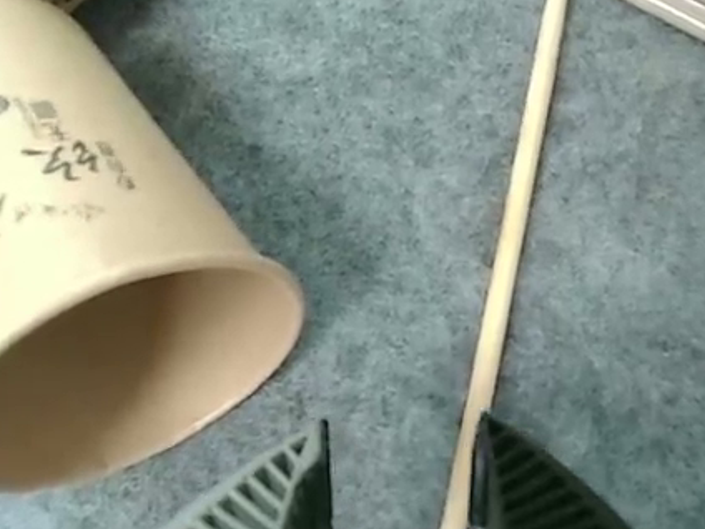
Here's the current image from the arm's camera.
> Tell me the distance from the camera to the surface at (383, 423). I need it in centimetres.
15.3
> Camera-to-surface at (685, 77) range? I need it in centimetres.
15.9
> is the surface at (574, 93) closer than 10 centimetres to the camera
Nope
